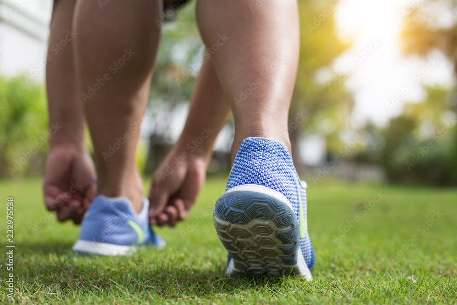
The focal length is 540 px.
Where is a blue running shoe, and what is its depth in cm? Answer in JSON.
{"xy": [264, 214], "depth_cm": 52.8}
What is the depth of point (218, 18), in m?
0.632
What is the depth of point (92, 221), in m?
0.764
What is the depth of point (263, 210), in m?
0.528
